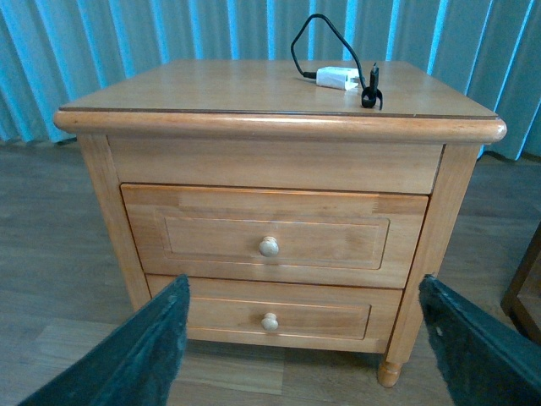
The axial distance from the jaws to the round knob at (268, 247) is 26.1 centimetres.
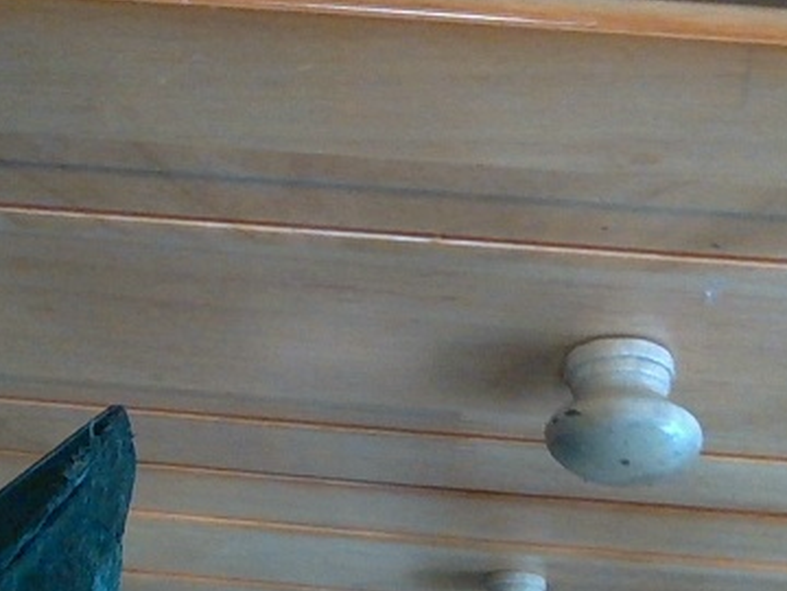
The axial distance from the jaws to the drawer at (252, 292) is 4.0 centimetres.
